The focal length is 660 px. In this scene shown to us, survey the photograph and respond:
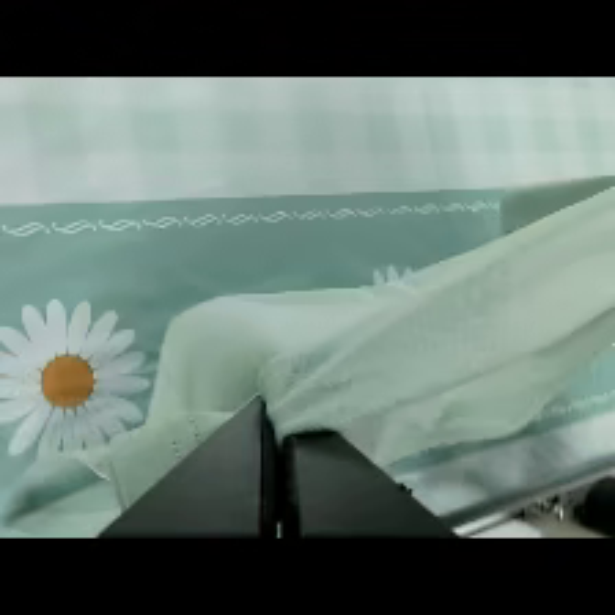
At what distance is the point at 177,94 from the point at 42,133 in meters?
0.116

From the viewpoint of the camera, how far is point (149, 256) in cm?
51.3

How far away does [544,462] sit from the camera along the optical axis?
0.698 m

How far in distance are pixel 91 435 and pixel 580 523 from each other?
532 mm

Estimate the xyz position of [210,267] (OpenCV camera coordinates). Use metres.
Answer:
(-0.062, -0.041, 0.537)

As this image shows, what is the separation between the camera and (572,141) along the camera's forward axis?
2.538ft

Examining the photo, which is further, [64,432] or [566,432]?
[566,432]

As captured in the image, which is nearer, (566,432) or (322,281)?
(322,281)

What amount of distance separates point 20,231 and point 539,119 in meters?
0.578

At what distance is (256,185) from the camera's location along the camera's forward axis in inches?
22.35

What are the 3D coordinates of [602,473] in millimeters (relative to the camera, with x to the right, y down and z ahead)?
(351, 173, 732)

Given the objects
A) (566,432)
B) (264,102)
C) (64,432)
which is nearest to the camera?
(64,432)

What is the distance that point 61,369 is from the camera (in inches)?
18.49

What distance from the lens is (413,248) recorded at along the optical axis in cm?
64.2

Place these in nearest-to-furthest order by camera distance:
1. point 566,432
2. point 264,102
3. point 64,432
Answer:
1. point 64,432
2. point 264,102
3. point 566,432

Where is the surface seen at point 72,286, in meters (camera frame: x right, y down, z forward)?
(-0.156, -0.023, 0.481)

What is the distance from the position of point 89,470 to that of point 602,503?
54.1cm

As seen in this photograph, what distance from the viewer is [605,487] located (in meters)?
0.723

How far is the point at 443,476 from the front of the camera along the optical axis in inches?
24.58

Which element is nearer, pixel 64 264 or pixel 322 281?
pixel 64 264

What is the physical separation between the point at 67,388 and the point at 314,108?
1.093 ft

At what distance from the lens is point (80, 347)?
1.569 feet

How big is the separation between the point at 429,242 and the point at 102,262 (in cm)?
32.2
